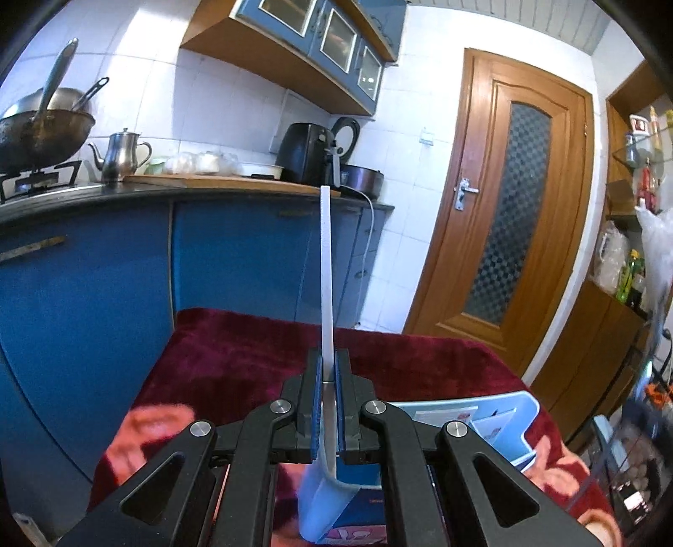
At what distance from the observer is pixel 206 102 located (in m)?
0.732

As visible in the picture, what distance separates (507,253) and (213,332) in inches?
55.71

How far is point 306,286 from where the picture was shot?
918 mm

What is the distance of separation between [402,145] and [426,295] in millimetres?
884

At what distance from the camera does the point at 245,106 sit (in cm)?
89.4

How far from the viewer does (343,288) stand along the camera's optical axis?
4.089 ft

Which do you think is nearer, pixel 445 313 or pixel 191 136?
pixel 191 136

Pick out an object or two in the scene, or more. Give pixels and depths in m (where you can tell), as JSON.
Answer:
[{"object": "thin white utensil handle", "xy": [326, 269]}, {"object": "blue storage box", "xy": [496, 425], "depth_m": 0.174}, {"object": "red floral blanket", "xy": [235, 349], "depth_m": 0.330}]

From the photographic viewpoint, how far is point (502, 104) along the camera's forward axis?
0.918 m

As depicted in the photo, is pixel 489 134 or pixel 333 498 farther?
pixel 489 134

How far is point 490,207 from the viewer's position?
113.8 cm

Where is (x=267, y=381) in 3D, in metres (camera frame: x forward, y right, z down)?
(0.291, -0.075, 0.112)

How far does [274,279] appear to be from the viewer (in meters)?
0.727

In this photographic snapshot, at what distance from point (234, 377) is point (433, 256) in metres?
1.308

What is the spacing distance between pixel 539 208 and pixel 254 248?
4.595 feet

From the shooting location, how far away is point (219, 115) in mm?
814

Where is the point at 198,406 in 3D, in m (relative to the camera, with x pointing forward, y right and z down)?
(0.226, -0.138, 0.124)

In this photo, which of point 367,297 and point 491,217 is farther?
point 367,297
